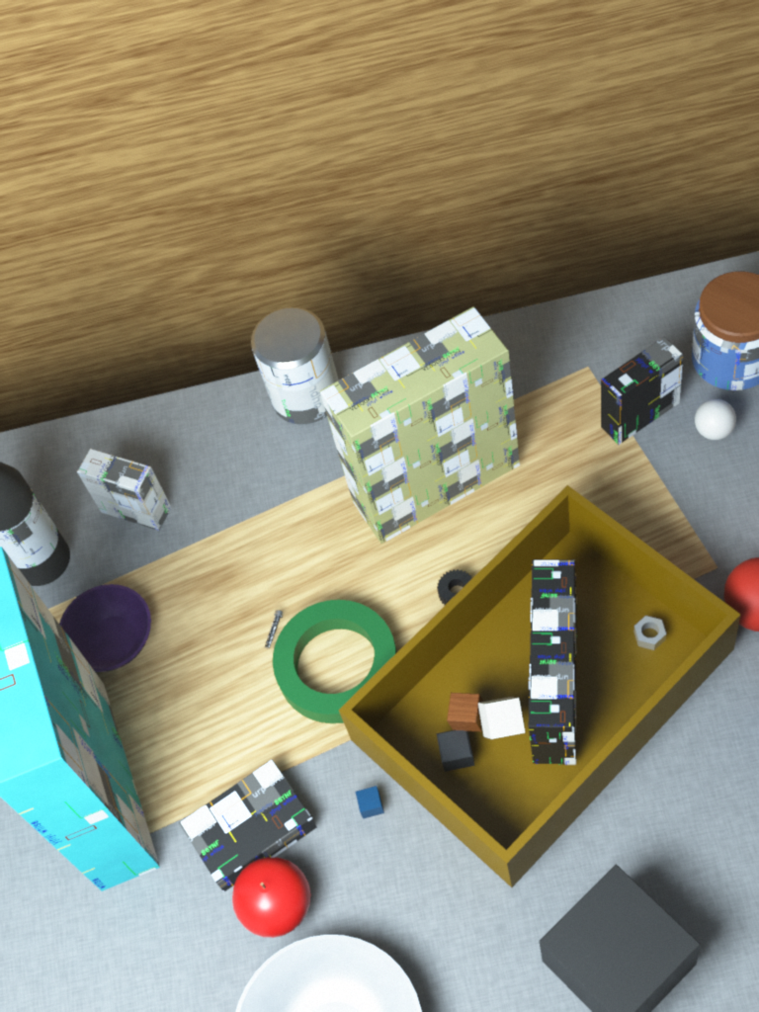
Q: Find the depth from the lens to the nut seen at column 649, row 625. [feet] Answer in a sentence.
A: The photo places the nut seen at column 649, row 625 at a depth of 4.6ft.
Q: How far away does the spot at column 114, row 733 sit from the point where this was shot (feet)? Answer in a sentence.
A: Measured from the camera, the spot at column 114, row 733 is 4.6ft away.
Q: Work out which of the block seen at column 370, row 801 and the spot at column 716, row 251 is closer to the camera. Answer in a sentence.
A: In this photo, of the block seen at column 370, row 801 and the spot at column 716, row 251, the one closer to the camera is the block seen at column 370, row 801.
